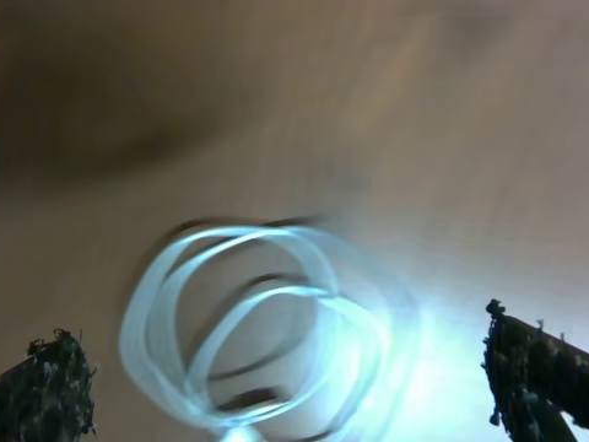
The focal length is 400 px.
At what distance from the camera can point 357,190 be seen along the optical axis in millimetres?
215

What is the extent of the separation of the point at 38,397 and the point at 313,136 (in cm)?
16.4

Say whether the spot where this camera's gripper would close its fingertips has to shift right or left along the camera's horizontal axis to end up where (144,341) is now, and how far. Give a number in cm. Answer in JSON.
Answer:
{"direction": "left", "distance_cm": 7.0}

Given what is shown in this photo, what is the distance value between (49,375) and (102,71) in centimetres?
14.6

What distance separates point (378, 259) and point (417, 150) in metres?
0.06

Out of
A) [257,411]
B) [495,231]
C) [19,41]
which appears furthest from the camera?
[495,231]

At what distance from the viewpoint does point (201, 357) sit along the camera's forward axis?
20.1 centimetres

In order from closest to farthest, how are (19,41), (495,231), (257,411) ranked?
(19,41), (257,411), (495,231)

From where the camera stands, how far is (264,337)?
0.21 m

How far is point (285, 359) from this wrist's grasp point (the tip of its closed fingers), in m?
0.12

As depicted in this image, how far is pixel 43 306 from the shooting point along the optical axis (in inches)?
7.13

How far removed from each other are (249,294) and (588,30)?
25.1cm

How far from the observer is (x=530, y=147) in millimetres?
239

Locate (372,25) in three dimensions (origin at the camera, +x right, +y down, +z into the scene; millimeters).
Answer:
(41, -103, 210)

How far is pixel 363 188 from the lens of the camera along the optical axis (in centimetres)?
21.6

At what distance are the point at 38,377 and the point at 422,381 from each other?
0.684 feet

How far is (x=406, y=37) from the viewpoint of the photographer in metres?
0.21

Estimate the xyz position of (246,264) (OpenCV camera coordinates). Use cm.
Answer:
(-2.5, 2.2, 20.3)

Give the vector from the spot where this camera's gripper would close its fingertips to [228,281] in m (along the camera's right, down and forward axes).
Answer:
(-0.029, -0.004, 0.107)

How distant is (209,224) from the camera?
0.646 ft

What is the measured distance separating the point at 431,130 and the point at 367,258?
79mm

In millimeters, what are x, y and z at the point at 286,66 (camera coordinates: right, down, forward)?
(-4, -78, 201)

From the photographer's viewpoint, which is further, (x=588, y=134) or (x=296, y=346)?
(x=588, y=134)

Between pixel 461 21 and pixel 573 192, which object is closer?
pixel 461 21

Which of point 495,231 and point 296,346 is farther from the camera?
point 495,231

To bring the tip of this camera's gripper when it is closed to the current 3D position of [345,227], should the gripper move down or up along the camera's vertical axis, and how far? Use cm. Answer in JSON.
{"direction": "up", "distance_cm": 3.1}

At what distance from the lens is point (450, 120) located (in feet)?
0.74
